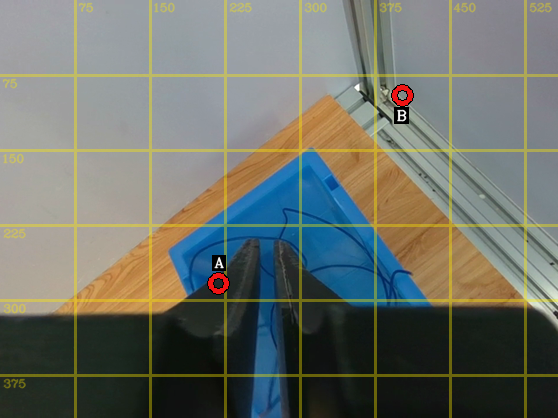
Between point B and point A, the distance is forty-two centimetres.
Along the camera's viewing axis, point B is forty-five centimetres out.
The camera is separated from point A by ten centimetres.
